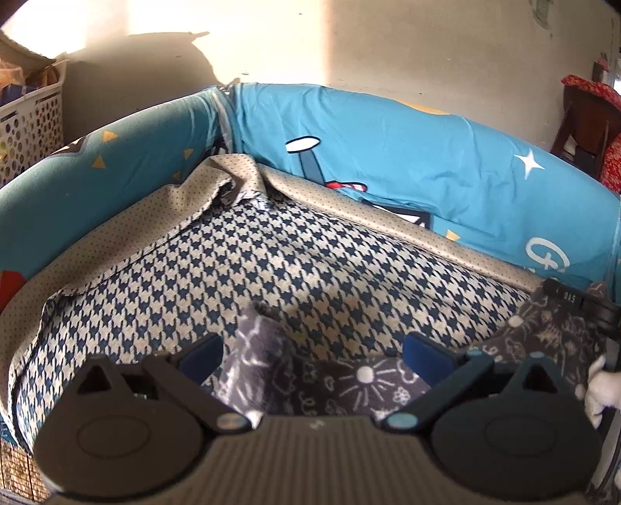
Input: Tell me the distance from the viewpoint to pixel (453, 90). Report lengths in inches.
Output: approx. 30.1 in
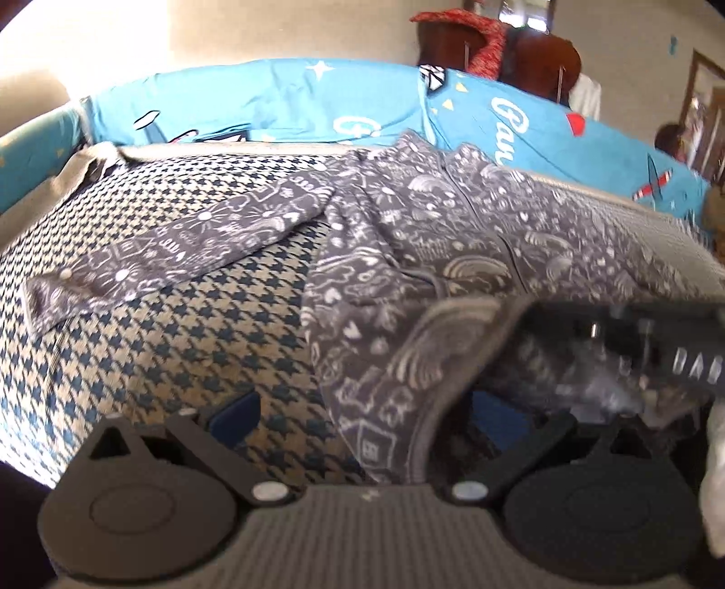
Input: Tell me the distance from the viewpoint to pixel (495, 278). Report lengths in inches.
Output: approx. 11.7 in
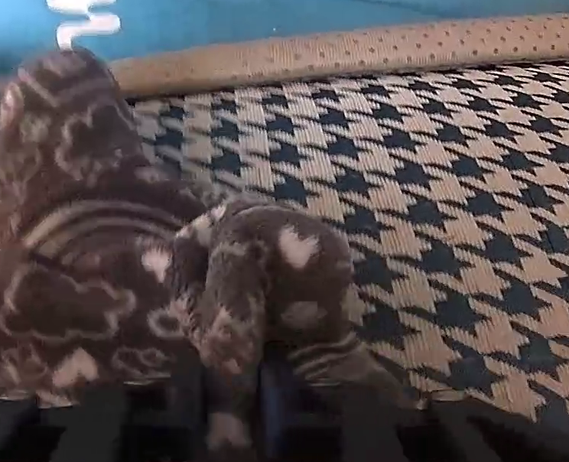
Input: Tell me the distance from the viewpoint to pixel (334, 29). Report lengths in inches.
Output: approx. 11.6 in
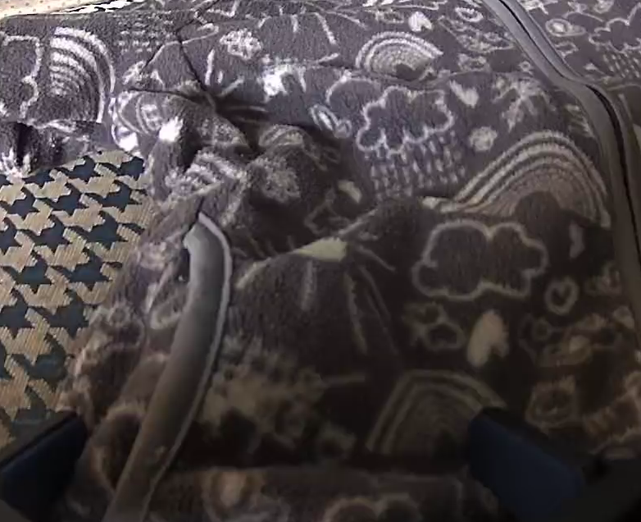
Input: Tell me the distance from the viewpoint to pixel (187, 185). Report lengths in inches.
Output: approx. 7.2 in
